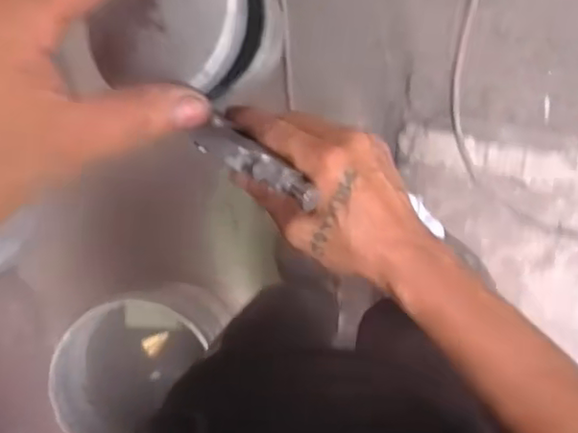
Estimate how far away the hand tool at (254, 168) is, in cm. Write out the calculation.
Edges: (201, 126), (317, 205)
True size parallel to the image plane ~ 8.6 cm
Apparent size = sqrt((317 - 201)**2 + (205 - 126)**2) = 140 px
Focal length ~ 630 px
Distance = focal length * true size / apparent size = 630 * 8.6 / 140 = 38.7 cm
